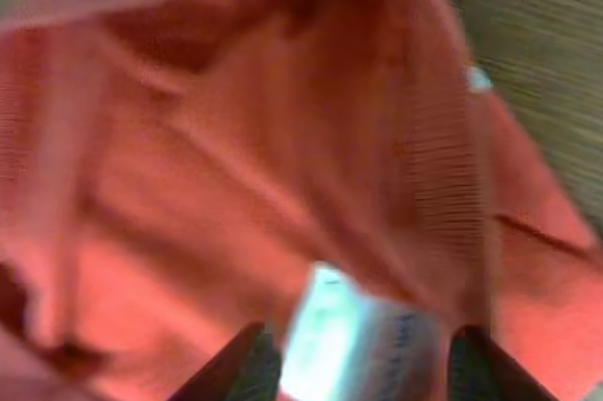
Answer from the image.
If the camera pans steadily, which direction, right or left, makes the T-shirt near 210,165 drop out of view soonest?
Right.
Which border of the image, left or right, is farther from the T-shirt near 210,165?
Right.
